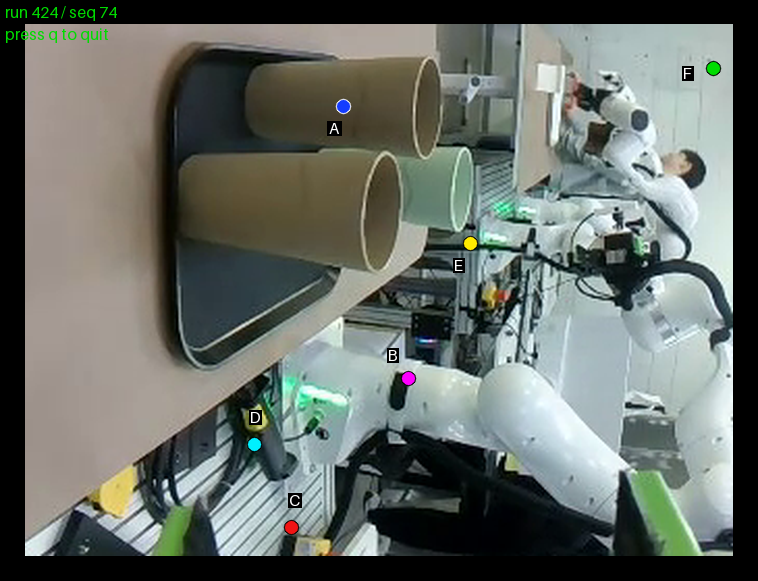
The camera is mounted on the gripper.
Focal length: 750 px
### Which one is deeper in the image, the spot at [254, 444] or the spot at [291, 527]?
spot at [291, 527]

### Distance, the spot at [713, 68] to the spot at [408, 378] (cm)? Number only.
502.8

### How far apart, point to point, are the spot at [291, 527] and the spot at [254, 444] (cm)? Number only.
27.7

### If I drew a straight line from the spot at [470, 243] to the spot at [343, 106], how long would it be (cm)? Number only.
188.1

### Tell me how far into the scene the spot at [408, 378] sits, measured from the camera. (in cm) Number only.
112.0

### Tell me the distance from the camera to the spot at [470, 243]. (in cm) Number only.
244.3

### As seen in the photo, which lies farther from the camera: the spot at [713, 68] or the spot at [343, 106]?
spot at [713, 68]

